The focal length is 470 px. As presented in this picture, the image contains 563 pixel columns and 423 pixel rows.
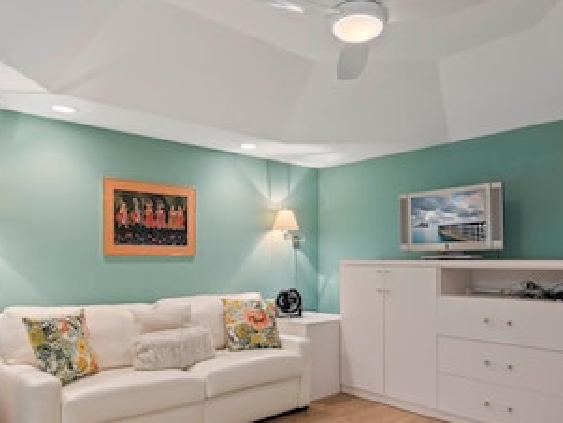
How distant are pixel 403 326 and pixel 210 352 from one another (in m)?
1.61

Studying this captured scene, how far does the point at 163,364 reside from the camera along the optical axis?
10.6ft

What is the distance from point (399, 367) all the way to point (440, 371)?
1.28ft

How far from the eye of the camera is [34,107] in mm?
3490

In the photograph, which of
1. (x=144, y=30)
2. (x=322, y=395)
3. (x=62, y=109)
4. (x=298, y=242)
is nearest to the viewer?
(x=144, y=30)

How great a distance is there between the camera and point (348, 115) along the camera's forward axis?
13.3 ft

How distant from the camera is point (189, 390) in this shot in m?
3.09

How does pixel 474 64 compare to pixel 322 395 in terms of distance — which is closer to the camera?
pixel 474 64

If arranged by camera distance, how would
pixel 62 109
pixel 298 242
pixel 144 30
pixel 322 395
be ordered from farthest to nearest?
pixel 298 242
pixel 322 395
pixel 62 109
pixel 144 30

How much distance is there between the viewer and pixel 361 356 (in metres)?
4.18

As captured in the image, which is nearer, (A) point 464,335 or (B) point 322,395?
(A) point 464,335

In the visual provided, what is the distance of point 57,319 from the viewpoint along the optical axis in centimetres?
310

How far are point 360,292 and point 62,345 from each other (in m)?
2.45

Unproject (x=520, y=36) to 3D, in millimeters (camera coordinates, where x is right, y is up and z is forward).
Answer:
(1473, 1043, 2994)

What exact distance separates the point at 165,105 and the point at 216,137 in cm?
75

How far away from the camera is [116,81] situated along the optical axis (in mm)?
3217

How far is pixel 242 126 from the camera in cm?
398

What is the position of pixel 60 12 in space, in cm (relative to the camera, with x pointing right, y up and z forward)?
(-114, 101, 268)

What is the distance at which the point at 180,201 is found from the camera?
4.36m

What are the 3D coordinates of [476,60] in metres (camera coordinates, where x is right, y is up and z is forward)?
(1.32, 0.99, 3.29)

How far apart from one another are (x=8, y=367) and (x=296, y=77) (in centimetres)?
274

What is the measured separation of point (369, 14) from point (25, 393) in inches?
104

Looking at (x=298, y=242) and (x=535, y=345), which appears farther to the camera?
(x=298, y=242)
